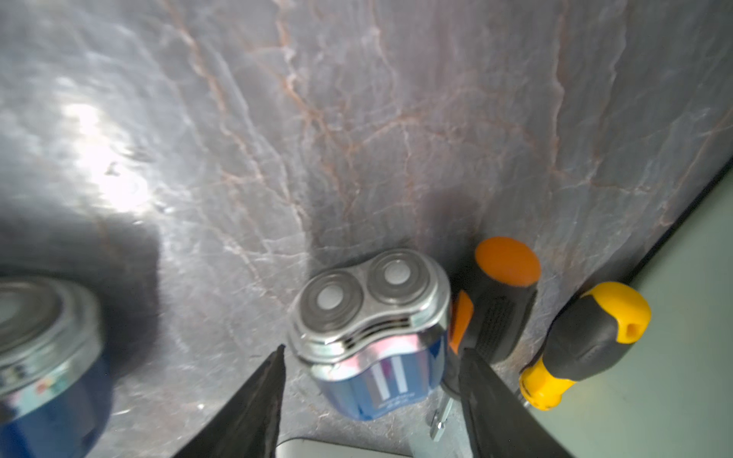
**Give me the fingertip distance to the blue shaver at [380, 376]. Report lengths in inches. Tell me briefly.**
The Euclidean distance from the gripper fingertips to the blue shaver at [380, 376] is 0.4 in.

